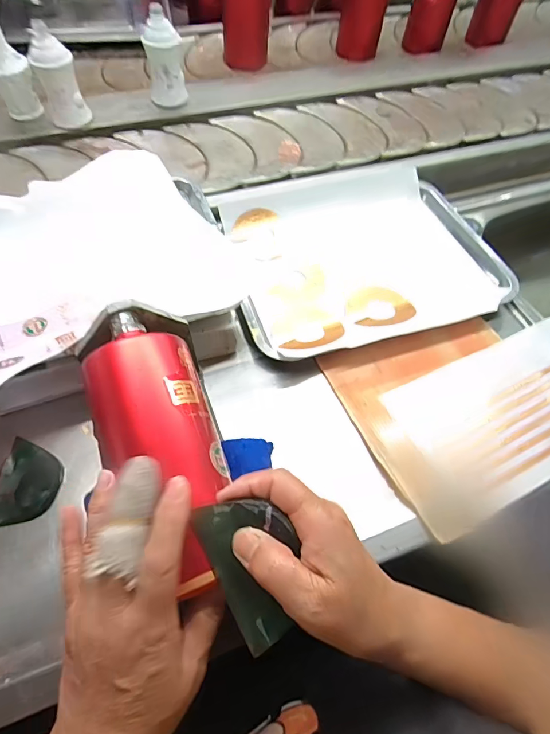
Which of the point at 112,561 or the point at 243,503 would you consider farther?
the point at 243,503

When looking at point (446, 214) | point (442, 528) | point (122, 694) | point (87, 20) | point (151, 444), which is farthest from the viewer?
point (87, 20)

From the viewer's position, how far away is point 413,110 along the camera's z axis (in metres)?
0.730

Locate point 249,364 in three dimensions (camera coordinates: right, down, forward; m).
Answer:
(-0.029, -0.003, 0.465)

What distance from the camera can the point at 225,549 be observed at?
0.245m

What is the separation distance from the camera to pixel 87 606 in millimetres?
230

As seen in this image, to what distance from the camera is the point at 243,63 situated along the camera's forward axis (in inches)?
31.08

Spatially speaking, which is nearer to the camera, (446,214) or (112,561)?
(112,561)

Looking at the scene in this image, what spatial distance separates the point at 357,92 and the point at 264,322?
1.794 feet

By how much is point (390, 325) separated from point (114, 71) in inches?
27.93

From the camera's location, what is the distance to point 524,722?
8.98 inches

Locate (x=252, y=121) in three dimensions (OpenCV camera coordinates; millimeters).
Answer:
(-36, -403, 675)

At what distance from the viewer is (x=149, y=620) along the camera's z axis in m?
0.217

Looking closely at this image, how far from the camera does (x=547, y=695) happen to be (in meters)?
0.245

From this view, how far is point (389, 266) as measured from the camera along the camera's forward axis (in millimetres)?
552

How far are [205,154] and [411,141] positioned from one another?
0.340m

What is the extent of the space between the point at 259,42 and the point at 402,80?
280 mm

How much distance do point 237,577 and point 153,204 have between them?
466 millimetres

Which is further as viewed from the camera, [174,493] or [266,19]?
[266,19]

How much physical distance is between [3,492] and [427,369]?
44.1 centimetres

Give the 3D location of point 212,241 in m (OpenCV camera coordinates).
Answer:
(-0.082, -0.166, 0.543)

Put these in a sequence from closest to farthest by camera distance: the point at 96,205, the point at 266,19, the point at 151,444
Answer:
1. the point at 151,444
2. the point at 96,205
3. the point at 266,19

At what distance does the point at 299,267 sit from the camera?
21.53 inches
